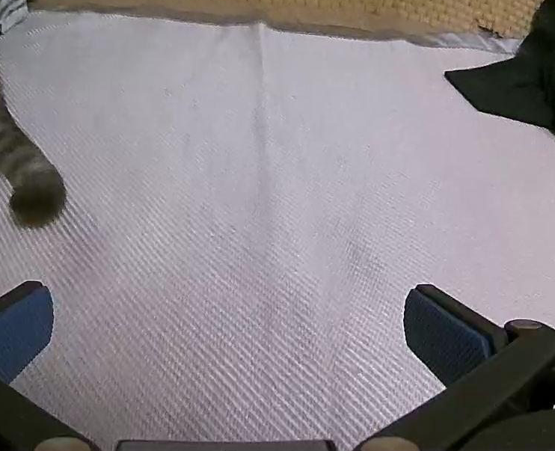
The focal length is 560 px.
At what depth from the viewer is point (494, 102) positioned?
2.100ft

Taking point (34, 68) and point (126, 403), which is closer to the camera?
point (126, 403)

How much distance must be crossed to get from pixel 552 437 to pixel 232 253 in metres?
0.367

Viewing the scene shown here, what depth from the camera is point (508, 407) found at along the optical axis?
77mm

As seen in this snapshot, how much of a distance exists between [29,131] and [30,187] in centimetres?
11.5

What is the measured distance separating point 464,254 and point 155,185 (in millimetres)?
273

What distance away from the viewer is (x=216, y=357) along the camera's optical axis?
0.355 metres

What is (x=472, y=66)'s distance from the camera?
0.697 m

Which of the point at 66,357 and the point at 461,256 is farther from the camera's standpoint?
the point at 461,256

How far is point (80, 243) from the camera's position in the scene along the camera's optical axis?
40.1cm

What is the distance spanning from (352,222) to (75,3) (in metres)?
0.517

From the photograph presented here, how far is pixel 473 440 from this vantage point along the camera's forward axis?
0.065 meters

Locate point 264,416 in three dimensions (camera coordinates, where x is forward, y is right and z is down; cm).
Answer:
(33.0, -0.6, 12.0)

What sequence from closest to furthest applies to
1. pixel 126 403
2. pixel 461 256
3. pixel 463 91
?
1. pixel 126 403
2. pixel 461 256
3. pixel 463 91

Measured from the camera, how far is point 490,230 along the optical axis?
1.586 feet

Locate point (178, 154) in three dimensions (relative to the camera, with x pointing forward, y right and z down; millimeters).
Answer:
(499, -91, -65)

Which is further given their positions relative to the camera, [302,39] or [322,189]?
[302,39]

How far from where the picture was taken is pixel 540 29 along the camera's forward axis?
2.373 ft

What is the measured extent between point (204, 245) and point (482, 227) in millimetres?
254

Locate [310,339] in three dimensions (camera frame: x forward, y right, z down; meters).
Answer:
(0.376, 0.023, 0.079)

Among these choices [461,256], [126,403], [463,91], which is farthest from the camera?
[463,91]

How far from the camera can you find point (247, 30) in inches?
27.28

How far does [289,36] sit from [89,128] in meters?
0.319
